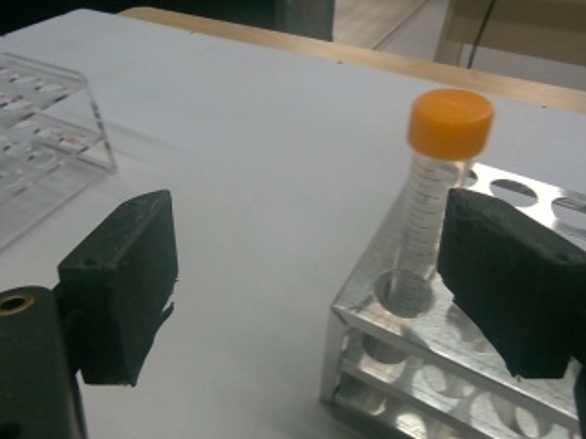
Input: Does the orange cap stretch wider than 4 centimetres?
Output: nope
